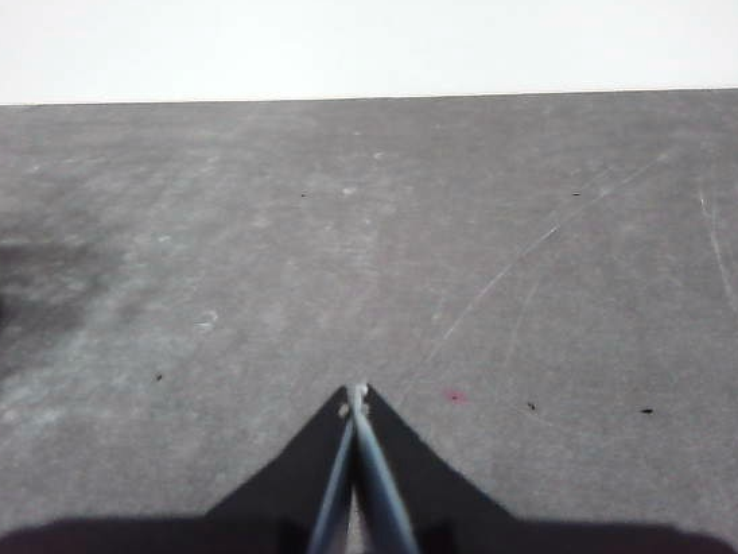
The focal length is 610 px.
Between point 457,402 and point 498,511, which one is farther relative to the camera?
point 457,402

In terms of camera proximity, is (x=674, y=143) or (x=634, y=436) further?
(x=674, y=143)

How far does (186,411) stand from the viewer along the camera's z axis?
304mm

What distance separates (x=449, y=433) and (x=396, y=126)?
1.458ft

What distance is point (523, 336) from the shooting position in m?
0.341

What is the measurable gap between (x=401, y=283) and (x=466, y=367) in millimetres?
90

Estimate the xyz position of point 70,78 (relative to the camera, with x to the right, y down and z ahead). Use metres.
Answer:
(-0.394, -0.262, 0.800)

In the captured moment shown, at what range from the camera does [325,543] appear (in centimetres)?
8.9

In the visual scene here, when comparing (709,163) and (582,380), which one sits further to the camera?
(709,163)

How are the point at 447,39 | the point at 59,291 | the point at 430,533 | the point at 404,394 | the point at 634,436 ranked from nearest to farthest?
the point at 430,533 < the point at 634,436 < the point at 404,394 < the point at 59,291 < the point at 447,39

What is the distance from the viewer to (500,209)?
47.6 centimetres

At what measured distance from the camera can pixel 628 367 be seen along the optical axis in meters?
0.316

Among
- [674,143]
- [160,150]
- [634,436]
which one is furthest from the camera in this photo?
[160,150]

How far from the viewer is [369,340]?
345mm

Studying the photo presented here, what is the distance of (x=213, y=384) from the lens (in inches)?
12.60

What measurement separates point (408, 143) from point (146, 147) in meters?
0.278

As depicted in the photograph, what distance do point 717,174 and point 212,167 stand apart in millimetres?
443

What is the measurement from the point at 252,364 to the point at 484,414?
0.127 meters

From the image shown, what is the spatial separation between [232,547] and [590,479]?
23.9 centimetres

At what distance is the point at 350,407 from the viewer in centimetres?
11.6

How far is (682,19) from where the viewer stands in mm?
676

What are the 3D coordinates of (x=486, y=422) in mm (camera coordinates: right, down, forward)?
(56, 69, 288)

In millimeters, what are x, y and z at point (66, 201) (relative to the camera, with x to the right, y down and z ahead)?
(-267, -67, 534)
